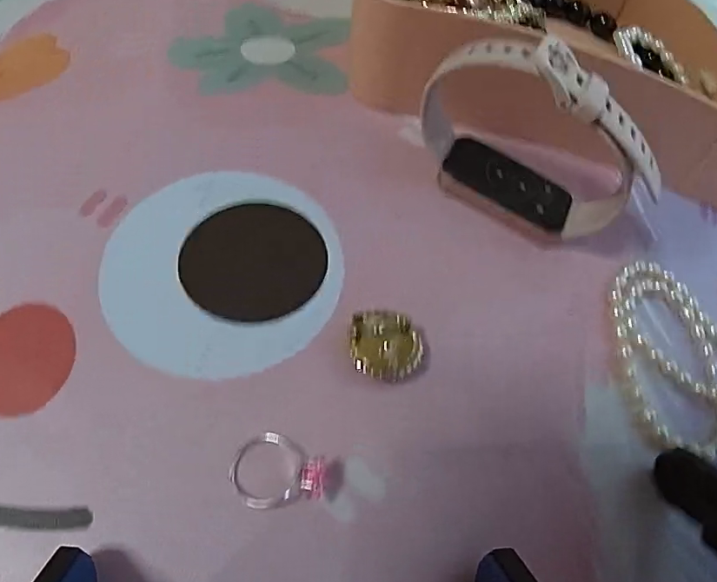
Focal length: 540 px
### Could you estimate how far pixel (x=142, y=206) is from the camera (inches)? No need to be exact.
6 inches

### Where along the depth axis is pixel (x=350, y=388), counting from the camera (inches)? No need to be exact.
5 inches

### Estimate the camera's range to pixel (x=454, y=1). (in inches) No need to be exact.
9 inches

